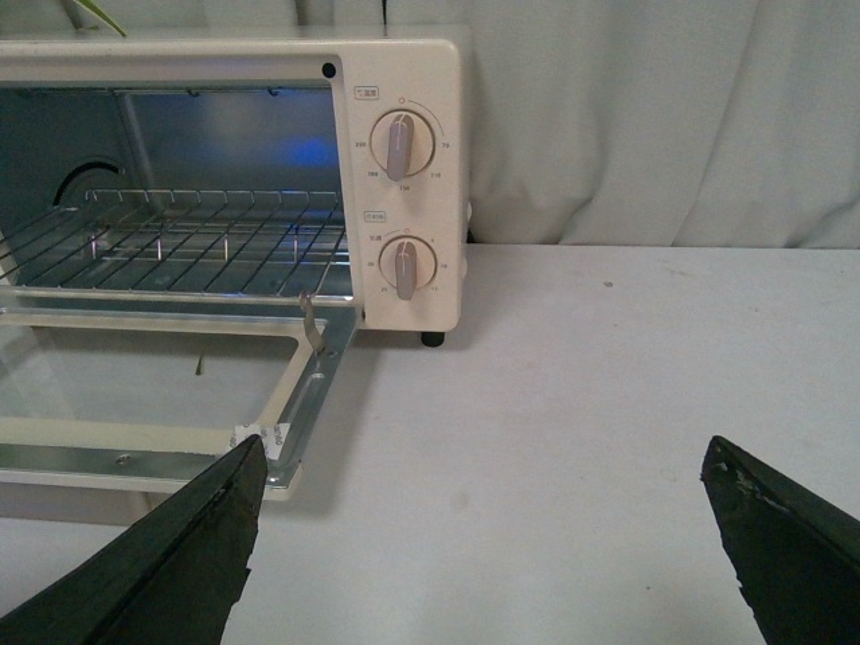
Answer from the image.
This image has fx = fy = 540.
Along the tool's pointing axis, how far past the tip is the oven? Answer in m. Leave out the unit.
0.228

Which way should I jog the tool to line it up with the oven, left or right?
left

